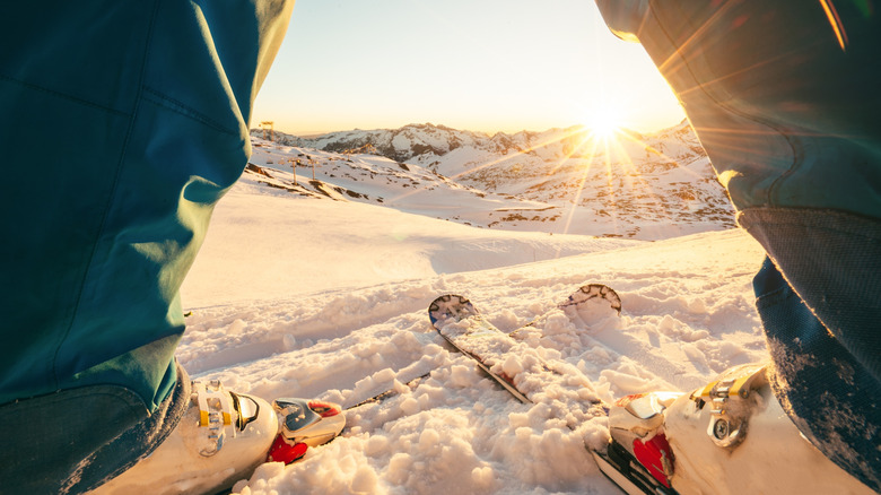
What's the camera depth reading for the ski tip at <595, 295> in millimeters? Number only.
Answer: 955
